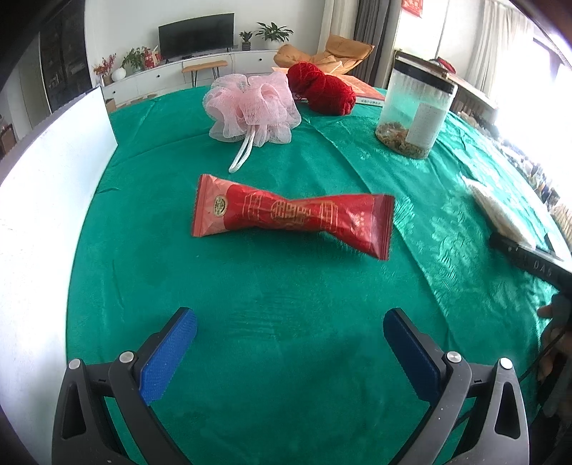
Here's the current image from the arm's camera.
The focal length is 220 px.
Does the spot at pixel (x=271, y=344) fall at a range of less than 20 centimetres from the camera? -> Yes
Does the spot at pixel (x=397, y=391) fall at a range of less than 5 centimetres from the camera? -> No
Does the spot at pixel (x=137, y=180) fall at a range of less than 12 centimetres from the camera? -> No
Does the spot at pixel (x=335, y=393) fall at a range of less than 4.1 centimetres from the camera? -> No
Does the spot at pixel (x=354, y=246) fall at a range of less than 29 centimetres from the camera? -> Yes
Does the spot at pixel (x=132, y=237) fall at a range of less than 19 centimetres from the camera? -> Yes
